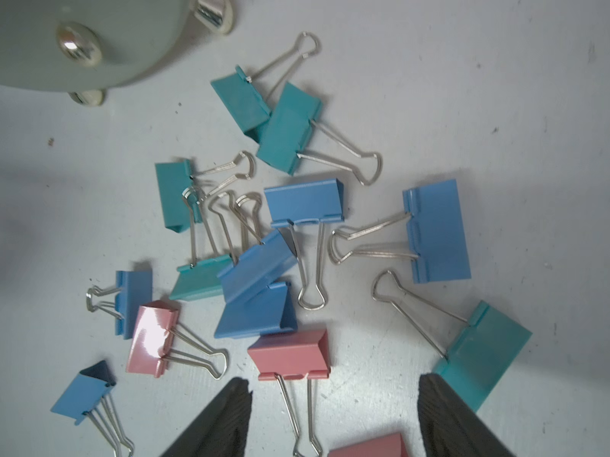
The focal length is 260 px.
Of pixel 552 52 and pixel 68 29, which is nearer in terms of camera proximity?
pixel 552 52

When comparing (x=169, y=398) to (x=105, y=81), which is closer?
(x=169, y=398)

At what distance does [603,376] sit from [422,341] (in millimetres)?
78

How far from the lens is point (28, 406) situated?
0.257 meters

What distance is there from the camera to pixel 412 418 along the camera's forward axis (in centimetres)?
13.9

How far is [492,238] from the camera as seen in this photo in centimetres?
13.2

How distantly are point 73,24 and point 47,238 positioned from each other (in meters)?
0.198

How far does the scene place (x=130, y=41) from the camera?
0.185m

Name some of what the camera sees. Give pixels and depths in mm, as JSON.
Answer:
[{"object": "pink folded-metal clip", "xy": [292, 355], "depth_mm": 151}]

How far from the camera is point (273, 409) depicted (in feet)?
0.550

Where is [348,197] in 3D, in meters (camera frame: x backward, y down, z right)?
(-0.160, -0.018, 0.028)

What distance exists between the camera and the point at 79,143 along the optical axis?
0.849 feet

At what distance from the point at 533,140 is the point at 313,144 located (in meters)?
0.121

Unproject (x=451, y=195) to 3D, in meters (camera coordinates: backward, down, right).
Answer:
(-0.132, -0.016, 0.077)

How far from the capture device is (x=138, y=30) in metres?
0.178

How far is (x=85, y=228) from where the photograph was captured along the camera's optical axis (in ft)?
0.811

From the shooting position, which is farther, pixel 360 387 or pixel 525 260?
pixel 360 387

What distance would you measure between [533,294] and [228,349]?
0.188 metres
